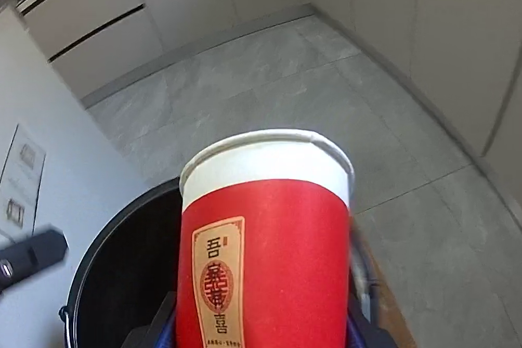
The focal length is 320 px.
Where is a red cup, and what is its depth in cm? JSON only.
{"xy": [264, 244], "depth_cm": 8.0}
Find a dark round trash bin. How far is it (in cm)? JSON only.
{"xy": [125, 275], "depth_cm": 28.0}
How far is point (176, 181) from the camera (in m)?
0.268
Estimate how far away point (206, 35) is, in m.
1.577
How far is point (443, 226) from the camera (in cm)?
85.9
